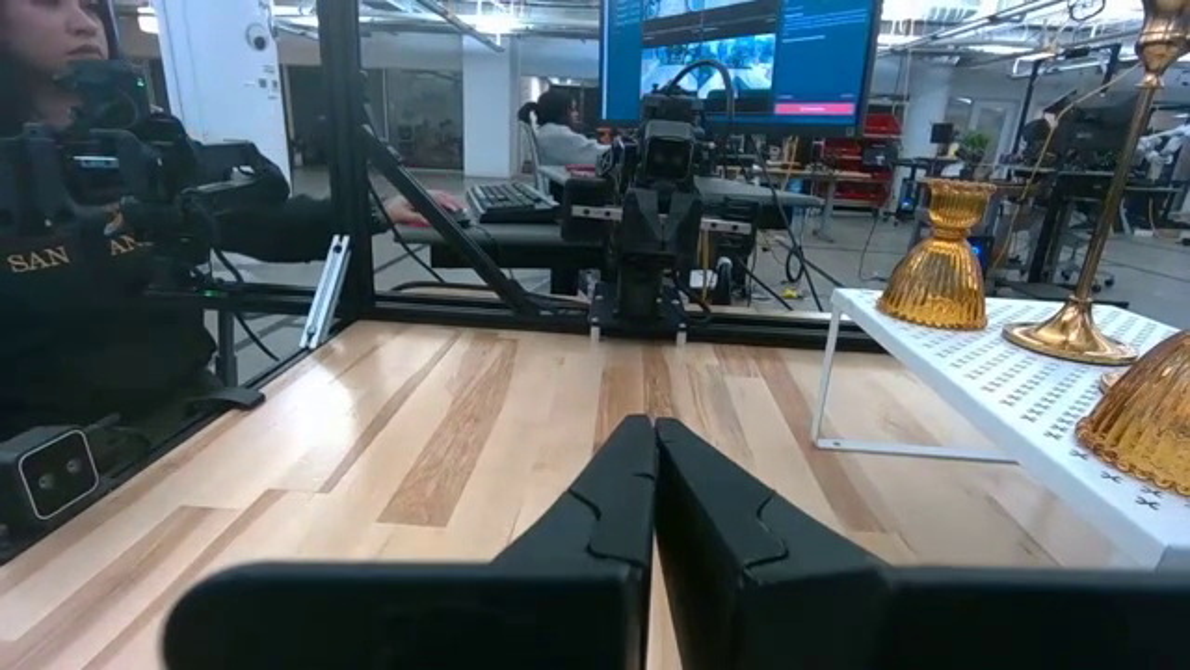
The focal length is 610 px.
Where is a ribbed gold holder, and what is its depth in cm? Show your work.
Position in the image: (932, 296)
Endpoints: (931, 325), (940, 179)
Span in pixels = sqrt((940 - 931)^2 + (325 - 179)^2) = 146 px
True span: about 9.6 cm
Depth = focal length * true span / span in pixels = 610 * 9.6 / 146 = 40.1 cm
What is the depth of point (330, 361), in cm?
62.6
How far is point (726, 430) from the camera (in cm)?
53.0
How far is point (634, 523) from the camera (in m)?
0.067
